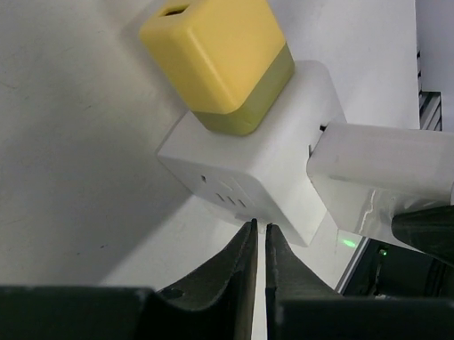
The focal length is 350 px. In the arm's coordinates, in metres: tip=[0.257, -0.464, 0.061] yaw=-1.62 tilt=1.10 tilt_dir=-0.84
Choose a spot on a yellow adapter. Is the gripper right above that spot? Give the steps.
Yellow adapter: at (214, 39)
Spot straight below the gripper: (191, 213)
Offset right in the image ≈ -0.033 m, after correcting for the viewing angle (in raw pixels, the point is right of the landing spot)
Offset up in the image ≈ 0.070 m
Image right, in the arm's axes = (cos(yaw), sin(yaw)) = (cos(-1.62), sin(-1.62)) = (-0.049, -0.999)
Image up, in the arm's axes = (-sin(yaw), cos(yaw)) = (0.999, -0.049)
Move = offset right × image right + offset up × image up = -0.033 × (-0.049, -0.999) + 0.070 × (0.999, -0.049) = (0.072, 0.030) m
New position = tip + move = (0.257, -0.464) + (0.072, 0.030) = (0.329, -0.434) m
Distance to move = √(0.072² + 0.030²) = 0.078 m
Lined up (within 0.02 m)? 0.078 ≥ 0.02, so no
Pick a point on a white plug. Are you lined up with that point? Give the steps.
White plug: at (254, 177)
Spot straight below the gripper: (191, 213)
Offset right in the image ≈ -0.019 m, after correcting for the viewing angle (in raw pixels, the point is right of the landing spot)
Offset up in the image ≈ 0.026 m
Image right, in the arm's axes = (cos(yaw), sin(yaw)) = (cos(-1.62), sin(-1.62)) = (-0.049, -0.999)
Image up, in the arm's axes = (-sin(yaw), cos(yaw)) = (0.999, -0.049)
Move = offset right × image right + offset up × image up = -0.019 × (-0.049, -0.999) + 0.026 × (0.999, -0.049) = (0.027, 0.018) m
New position = tip + move = (0.257, -0.464) + (0.027, 0.018) = (0.284, -0.446) m
Distance to move = √(0.027² + 0.018²) = 0.032 m
Lined up (within 0.02 m)? 0.032 ≥ 0.02, so no
